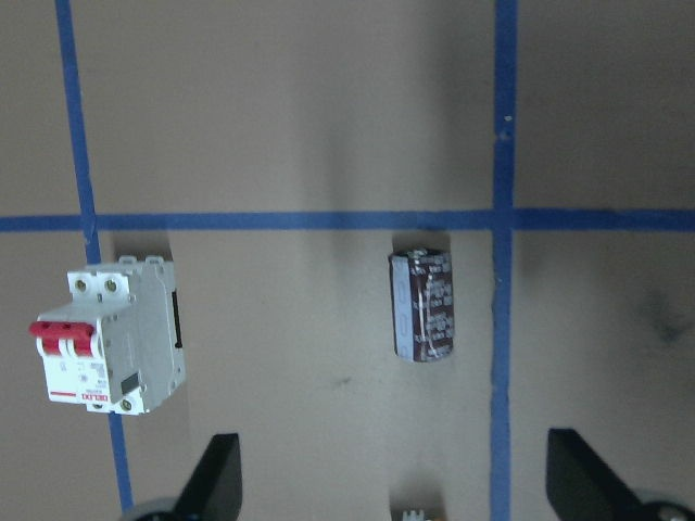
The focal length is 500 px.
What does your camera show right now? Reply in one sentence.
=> I see a white circuit breaker with a red switch and a dark cylindrical capacitor on a flat surface marked with blue lines, with part of another small item at the bottom edge.
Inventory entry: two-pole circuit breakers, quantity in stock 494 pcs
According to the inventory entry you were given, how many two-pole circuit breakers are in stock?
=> There are 494 pcs in stock.
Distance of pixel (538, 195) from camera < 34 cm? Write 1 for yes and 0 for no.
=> 1
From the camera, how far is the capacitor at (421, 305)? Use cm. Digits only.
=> 24.0
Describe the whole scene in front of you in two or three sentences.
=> I'm looking at a plain greyish-brown surface divided by blue lines into a grid. A white breaker with a red toggle sits on the left, a dark cylinder with pale printing stands near the middle, and a small item is partly cut off at the bottom. Dark gripper fingers show at the lower left and lower right.
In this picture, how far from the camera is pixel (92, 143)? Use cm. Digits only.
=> 29.5
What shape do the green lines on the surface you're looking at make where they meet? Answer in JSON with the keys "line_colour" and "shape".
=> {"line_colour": "blue, not green", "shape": "crosses"}
